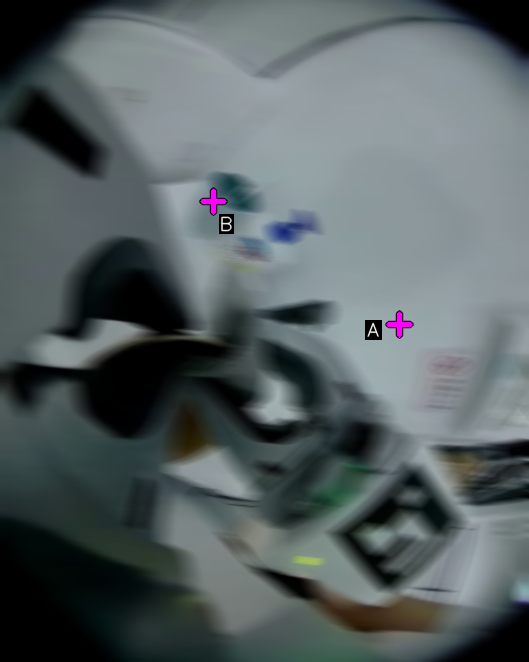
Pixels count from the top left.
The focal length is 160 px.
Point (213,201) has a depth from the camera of 198 mm.
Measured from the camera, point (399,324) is 290 mm away.
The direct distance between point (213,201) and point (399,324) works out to 421 mm.
